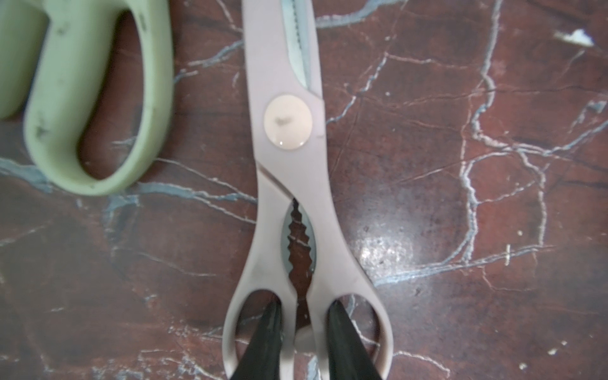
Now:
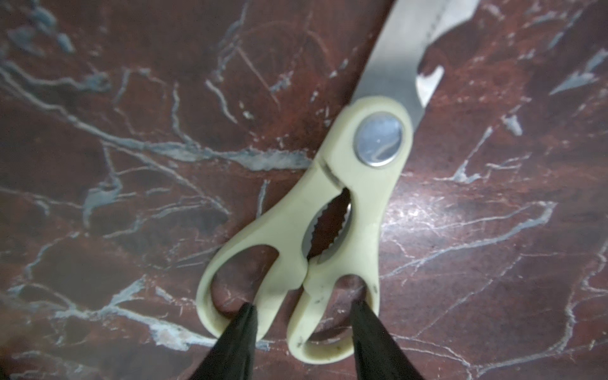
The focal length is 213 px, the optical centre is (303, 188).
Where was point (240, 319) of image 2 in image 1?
on the gripper
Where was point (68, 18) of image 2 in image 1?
out of view
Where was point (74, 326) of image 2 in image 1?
out of view
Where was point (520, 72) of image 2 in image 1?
out of view
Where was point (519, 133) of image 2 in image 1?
out of view
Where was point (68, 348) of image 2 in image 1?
out of view
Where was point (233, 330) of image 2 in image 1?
on the gripper
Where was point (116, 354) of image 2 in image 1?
out of view
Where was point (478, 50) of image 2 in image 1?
out of view
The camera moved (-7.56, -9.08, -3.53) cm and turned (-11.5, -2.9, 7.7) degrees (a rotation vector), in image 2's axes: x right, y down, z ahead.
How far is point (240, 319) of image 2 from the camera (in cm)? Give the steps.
Same point in image 1: it moves with the camera, so can't triangulate
Depth by eye ≈ 8.0 cm
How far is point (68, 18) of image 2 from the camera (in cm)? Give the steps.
Same point in image 1: out of view, so can't triangulate
Depth by eye ≈ 6.2 cm
